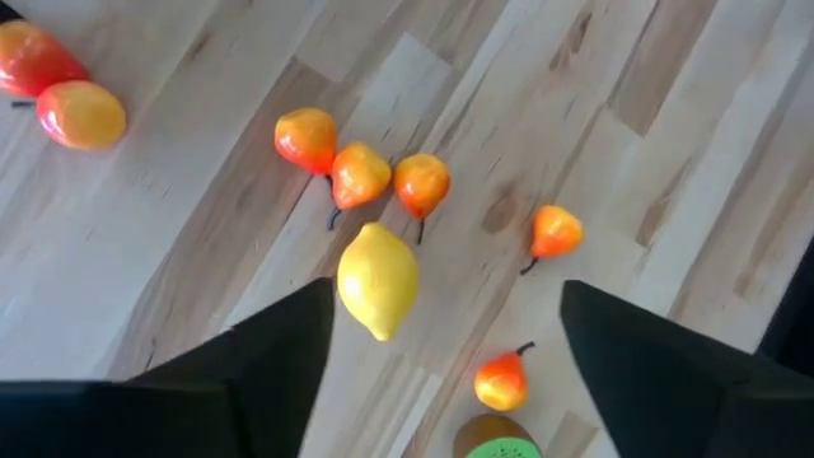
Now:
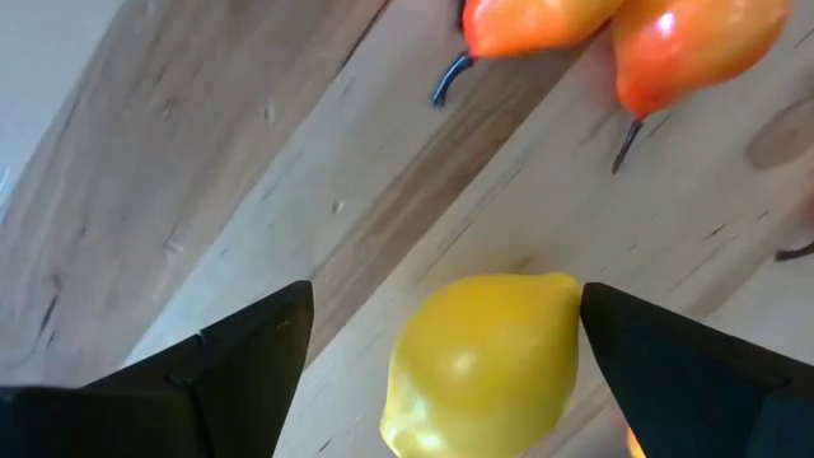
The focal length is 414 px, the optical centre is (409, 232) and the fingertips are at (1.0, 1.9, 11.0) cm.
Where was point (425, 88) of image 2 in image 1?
[323, 225]
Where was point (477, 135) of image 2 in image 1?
[351, 240]
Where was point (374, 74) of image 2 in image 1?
[300, 223]
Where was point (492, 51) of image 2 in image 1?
[345, 207]
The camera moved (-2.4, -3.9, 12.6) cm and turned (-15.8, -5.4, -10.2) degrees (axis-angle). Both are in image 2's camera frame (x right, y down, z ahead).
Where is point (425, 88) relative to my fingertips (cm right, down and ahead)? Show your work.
Match in image 1: (323, 225)
Lens distortion: small
Without the rotation = (323, 225) rotated by (15.8, 5.4, 10.2) degrees = (373, 96)
Shift in x = 373 - 425 = -52 px
Pixels from centre = 373 - 409 = -36 px
Depth = (focal length * move right - pixels from centre * move ahead) / shift = (414 * (-2.4) - (-36) * 12.6) / (-52) = (-993.6 - (-453.6)) / (-52) = -540 / (-52) = 10.4 cm
Right of the camera = (x - centre x) * depth / focal length = (425 - 409) * 10.4 / 414 = 0.4 cm
Down from the camera = (y - centre y) * depth / focal length = (88 - 232) * 10.4 / 414 = -3.6 cm
Offset = (right, down, depth) - fingertips = (0.4, -3.6, 10.4) - (1.0, 1.9, 11.0) = (-0.6, -5.5, -0.6) cm
Would the fingertips close on that exact spot? no
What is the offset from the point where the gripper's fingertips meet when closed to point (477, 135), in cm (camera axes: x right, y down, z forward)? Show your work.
Match in image 1: (351, 240)
Lens distortion: small
Without the rotation = (351, 240) rotated by (15.8, 5.4, 10.2) degrees = (399, 117)
Shift in x = 399 - 477 = -78 px
Pixels from centre = 399 - 409 = -10 px
Depth = (focal length * move right - pixels from centre * move ahead) / shift = (414 * (-2.4) - (-10) * 12.6) / (-78) = (-993.6 - (-126)) / (-78) = -867.6 / (-78) = 11.1 cm
Right of the camera = (x - centre x) * depth / focal length = (477 - 409) * 11.1 / 414 = 1.8 cm
Down from the camera = (y - centre y) * depth / focal length = (135 - 232) * 11.1 / 414 = -2.6 cm
Offset = (right, down, depth) - fingertips = (1.8, -2.6, 11.1) - (1.0, 1.9, 11.0) = (0.8, -4.5, 0.1) cm
Would the fingertips close on that exact spot? no
